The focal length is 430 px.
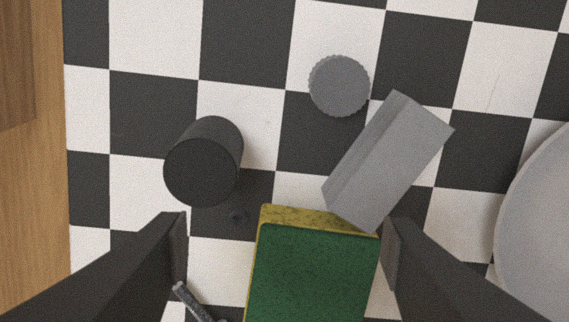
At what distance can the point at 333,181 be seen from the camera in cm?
24.5

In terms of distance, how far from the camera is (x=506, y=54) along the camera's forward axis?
0.784ft

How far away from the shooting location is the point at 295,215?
9.84 inches

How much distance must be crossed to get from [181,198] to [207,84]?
7.1 cm

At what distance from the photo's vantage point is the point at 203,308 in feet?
0.89

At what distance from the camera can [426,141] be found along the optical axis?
0.22 meters

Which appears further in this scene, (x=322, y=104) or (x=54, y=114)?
(x=54, y=114)

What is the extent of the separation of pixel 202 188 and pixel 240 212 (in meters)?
0.06

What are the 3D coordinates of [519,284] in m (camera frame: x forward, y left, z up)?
(0.263, -0.144, -0.076)

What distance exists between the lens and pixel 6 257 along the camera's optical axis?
1002 millimetres

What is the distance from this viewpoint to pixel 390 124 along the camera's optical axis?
216 millimetres

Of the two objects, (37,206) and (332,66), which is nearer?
(332,66)

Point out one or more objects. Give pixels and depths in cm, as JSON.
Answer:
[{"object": "block", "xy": [384, 162], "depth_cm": 22.1}, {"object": "cap", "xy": [339, 85], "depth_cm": 22.3}, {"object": "cylinder", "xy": [204, 162], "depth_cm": 19.8}, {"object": "sponge", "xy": [309, 267], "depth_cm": 23.8}, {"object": "bolt", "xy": [192, 303], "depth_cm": 26.8}]

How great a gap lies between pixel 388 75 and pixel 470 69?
46 mm

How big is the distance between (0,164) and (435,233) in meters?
0.97

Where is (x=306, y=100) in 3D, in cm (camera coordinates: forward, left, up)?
(24.3, -1.2, 3.5)

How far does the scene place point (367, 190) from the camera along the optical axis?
0.23 metres

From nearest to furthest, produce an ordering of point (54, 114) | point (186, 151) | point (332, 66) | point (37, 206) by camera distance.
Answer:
point (186, 151)
point (332, 66)
point (54, 114)
point (37, 206)
